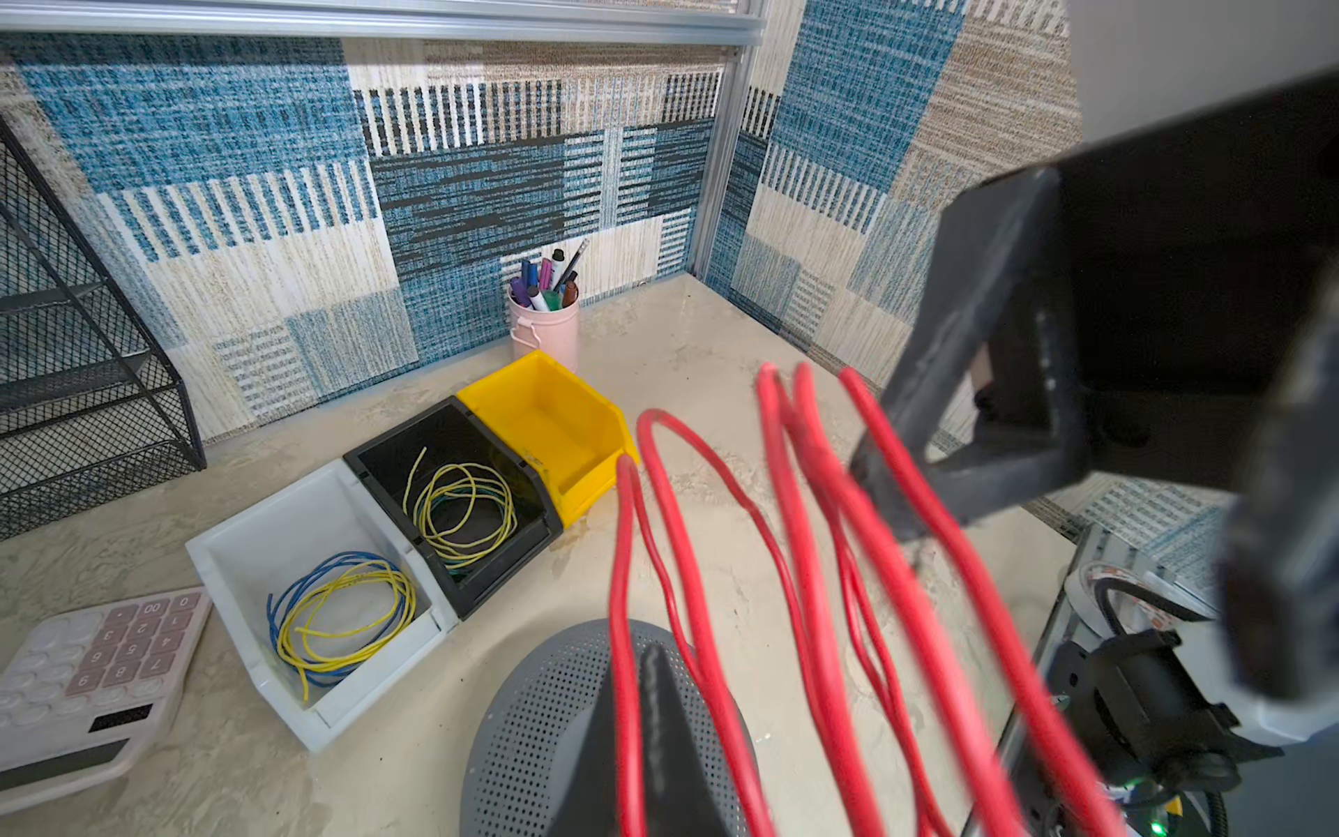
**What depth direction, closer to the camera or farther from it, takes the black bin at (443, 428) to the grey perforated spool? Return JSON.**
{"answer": "closer"}

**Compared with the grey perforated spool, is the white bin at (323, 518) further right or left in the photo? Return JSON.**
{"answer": "left"}

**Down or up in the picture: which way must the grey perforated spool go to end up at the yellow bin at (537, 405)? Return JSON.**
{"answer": "up"}

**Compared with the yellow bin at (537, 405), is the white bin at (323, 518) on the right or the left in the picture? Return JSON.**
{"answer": "left"}

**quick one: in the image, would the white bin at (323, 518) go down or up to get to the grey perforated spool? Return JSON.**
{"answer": "down"}

